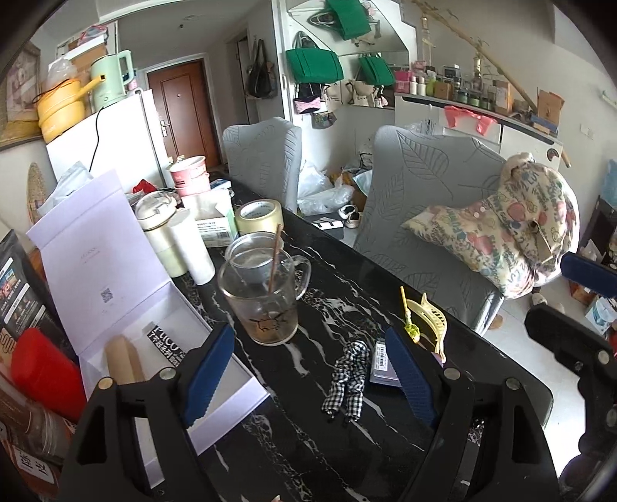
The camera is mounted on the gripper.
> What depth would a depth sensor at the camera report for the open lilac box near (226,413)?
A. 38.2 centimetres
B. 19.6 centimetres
B
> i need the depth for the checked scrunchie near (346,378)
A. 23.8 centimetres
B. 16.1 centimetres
A
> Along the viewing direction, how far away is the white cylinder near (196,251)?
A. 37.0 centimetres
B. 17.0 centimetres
A
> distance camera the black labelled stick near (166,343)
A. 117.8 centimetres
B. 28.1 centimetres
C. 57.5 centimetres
B
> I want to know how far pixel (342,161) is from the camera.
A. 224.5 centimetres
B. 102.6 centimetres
A
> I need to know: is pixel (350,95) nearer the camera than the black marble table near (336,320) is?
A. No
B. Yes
A
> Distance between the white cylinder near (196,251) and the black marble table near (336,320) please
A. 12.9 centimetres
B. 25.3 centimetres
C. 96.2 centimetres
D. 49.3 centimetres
B
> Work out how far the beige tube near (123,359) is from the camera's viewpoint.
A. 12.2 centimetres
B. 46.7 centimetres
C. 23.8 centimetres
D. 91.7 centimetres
C
